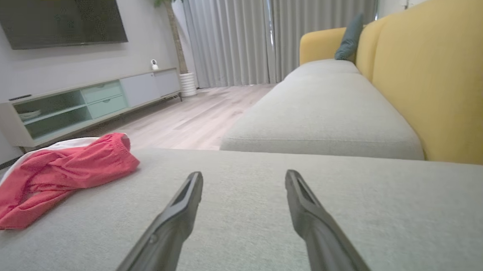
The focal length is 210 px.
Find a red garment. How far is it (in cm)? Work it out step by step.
Location: (59, 171)
Edges: (43, 150), (67, 196)
Size in pixels = sqrt((67 - 43)^2 + (196 - 150)^2) = 52 px
Real size ≈ 9.5 cm
Distance = focal length * real size / size in pixels = 210 * 9.5 / 52 = 38.4 cm
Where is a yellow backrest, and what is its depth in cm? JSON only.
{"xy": [440, 69], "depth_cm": 46.7}
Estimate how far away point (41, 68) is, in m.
1.82
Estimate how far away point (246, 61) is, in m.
3.62
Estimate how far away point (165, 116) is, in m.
2.40
